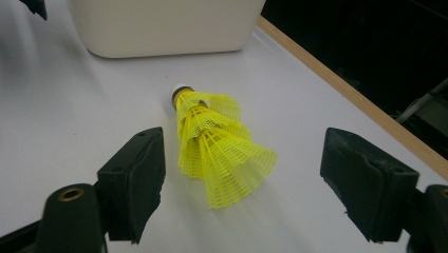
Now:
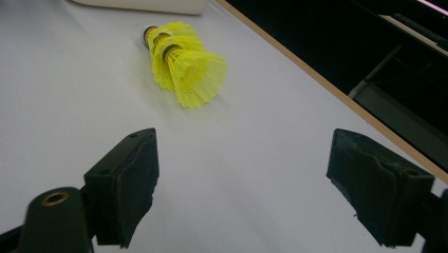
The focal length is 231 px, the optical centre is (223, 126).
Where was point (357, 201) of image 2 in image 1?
on the gripper
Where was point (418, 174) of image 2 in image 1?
on the gripper
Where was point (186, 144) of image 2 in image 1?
out of view
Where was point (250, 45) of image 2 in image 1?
[300, 86]
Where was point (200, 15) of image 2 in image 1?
[241, 50]
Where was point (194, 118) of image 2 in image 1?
[231, 224]
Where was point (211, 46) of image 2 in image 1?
[253, 95]
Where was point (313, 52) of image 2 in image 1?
[364, 60]
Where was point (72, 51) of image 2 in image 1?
[86, 129]
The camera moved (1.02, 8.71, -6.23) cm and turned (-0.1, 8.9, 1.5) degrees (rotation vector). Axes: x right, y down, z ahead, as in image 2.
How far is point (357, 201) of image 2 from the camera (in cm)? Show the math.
In image 1: it moves with the camera, so can't triangulate
Estimated depth ≈ 7.9 cm
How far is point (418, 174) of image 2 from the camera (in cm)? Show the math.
In image 1: it moves with the camera, so can't triangulate
Estimated depth ≈ 6.4 cm
